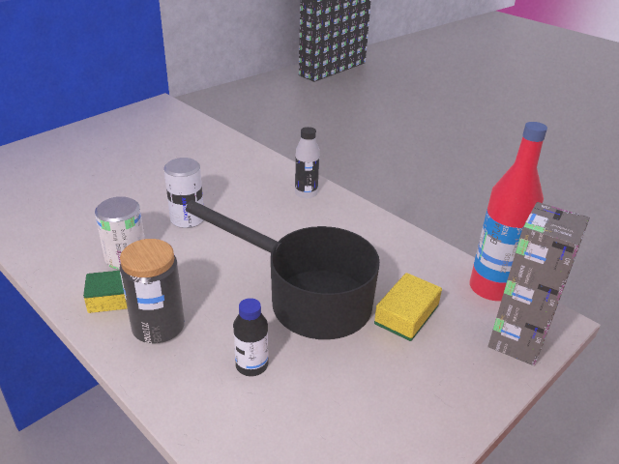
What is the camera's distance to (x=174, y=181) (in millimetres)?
1097

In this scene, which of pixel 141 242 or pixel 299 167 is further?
pixel 299 167

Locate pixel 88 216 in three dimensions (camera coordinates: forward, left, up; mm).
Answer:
(1185, 434, 31)

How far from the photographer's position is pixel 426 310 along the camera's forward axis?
949mm

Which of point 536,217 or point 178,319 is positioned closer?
point 536,217

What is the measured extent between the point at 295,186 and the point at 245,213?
126mm

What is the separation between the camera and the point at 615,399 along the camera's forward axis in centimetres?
201.3

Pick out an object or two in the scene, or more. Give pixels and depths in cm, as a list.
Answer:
- bottle (508, 216): 93.0 cm
- can (183, 190): 110.8 cm
- sponge (103, 292): 95.2 cm

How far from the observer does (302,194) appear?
1.256 metres

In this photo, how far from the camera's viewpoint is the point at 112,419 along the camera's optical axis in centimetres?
187.5

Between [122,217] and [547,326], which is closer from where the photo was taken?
[547,326]

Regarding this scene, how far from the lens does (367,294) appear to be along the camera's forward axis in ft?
3.020

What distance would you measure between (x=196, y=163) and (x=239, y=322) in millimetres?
397

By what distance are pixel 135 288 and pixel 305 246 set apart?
0.303m

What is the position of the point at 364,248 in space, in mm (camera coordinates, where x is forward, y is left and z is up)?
(1000, -89, -28)

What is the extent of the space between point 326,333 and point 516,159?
15.10 inches

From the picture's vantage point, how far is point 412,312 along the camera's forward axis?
36.88 inches

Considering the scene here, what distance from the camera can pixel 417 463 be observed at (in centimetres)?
77.4
